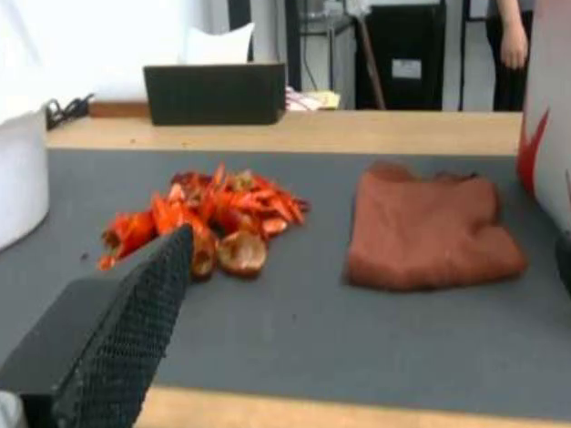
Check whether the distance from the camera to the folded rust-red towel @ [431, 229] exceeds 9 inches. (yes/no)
yes

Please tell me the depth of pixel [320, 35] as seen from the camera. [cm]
I'd say 185 centimeters.

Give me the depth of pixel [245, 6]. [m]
That's 0.99 meters.

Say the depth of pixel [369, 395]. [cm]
Close to 24 centimeters.

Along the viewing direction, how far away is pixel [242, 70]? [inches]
Around 30 inches.

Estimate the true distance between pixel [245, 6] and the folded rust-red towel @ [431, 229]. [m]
Best guess: 0.76 meters.

